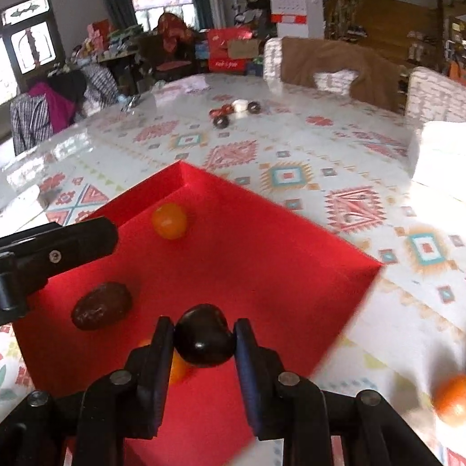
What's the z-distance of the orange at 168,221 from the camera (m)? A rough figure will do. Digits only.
0.24
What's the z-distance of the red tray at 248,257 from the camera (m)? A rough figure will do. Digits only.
0.23
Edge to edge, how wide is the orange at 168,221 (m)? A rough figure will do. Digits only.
0.03
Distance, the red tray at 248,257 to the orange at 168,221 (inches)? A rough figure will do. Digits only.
3
